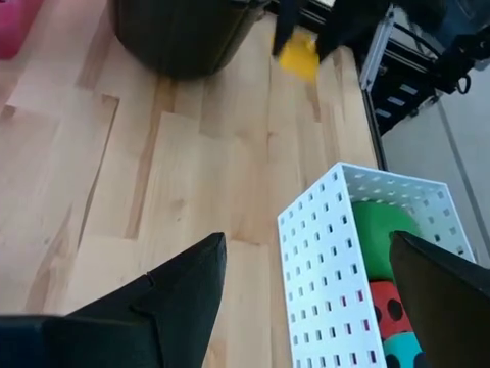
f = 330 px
Would the green block @ (382, 219) sit on the right once the photo is rotated through 180 degrees? -> no
To pan the camera from the yellow block @ (297, 57) toward the green block @ (382, 219), which way should it turn, left or right? -> right
